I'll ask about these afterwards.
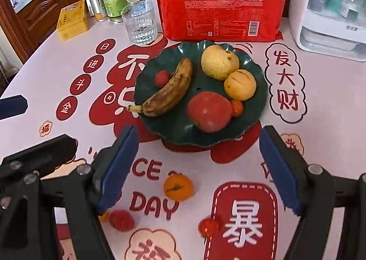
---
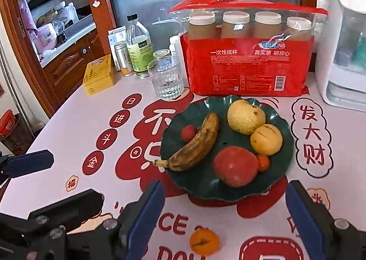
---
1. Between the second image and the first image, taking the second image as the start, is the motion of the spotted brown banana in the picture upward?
Yes
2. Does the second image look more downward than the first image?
No
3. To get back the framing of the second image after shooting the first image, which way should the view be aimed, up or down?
Up
